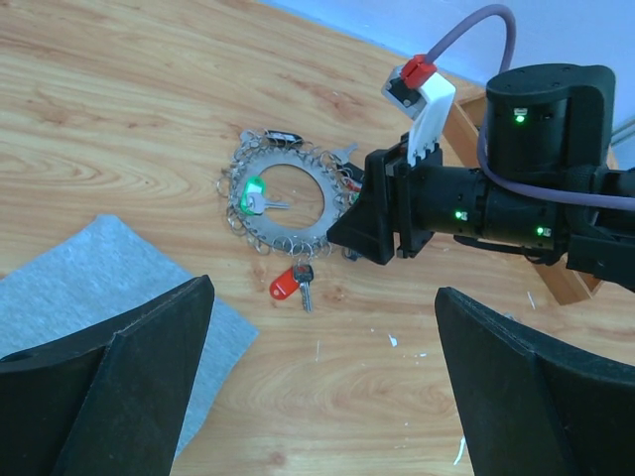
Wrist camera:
Looking down the gripper's axis, how far ahead of the tips is the green tag located at x=256, y=185 (millimetres)? Answer: 247 millimeters
Looking down the gripper's axis, how far ahead of the tips is the grey cloth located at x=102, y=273 (millimetres)? Answer: 103 millimeters
Does the green tag located at x=256, y=185 lie on the left-hand or right-hand side of the gripper? Answer: left
what's the side-to-side gap from the fingers to the grey cloth
In millimetres, please. Answer: left 189 millimeters
